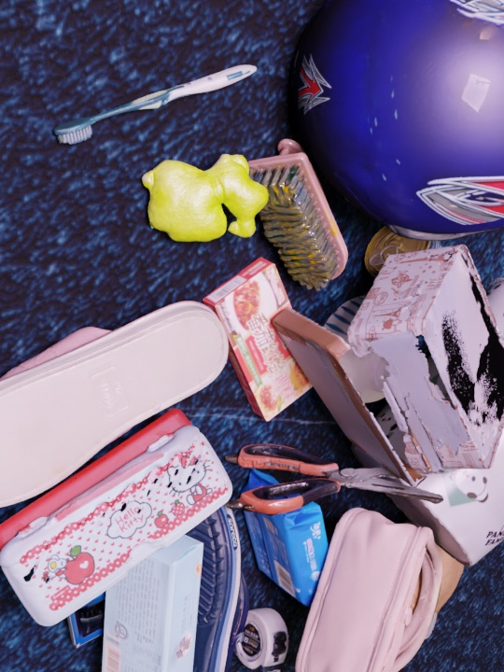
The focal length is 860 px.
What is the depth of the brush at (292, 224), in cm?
80.4
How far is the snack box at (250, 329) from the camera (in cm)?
84.4
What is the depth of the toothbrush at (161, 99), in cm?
70.4
